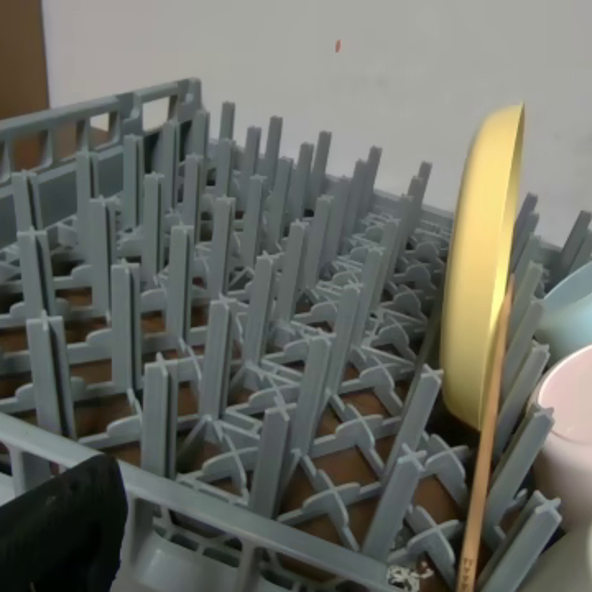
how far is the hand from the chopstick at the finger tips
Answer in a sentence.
Right now, the chopstick is 187 millimetres from the gripper tips.

